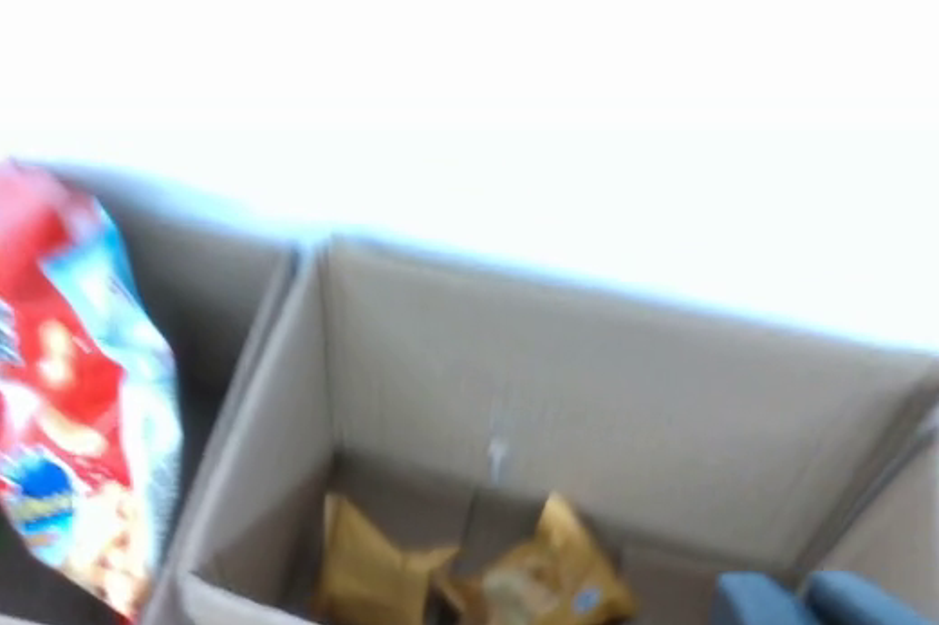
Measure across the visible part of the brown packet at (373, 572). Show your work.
Real size ≈ 5.9 cm
Edges: (324, 557), (434, 592)
Size in the image = √((434 - 324)² + (592 - 557)²) = 115 px
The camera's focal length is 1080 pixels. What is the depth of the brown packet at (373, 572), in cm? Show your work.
Distance from the camera = focal length · real size / size in the image = 1080 · 5.9 / 115 = 55.4 cm
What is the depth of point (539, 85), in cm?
42.5
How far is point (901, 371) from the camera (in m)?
0.462
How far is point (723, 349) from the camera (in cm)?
47.9
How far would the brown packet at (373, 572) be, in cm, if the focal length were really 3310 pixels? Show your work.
Distance from the camera = focal length · real size / size in the image = 3310 · 5.9 / 115 = 169.8 cm
